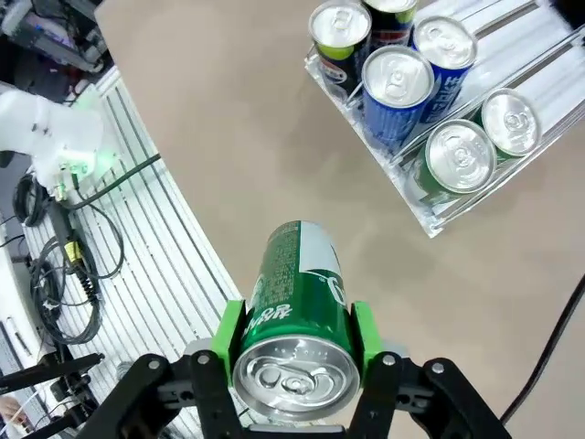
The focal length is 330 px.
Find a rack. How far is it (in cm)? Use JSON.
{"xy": [531, 52], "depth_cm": 29.7}
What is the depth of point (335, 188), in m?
0.36
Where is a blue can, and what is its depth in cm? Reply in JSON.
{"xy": [397, 75], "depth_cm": 20.9}
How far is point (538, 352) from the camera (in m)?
0.30
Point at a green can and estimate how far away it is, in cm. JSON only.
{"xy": [295, 370], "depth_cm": 10.7}
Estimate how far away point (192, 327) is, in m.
0.55
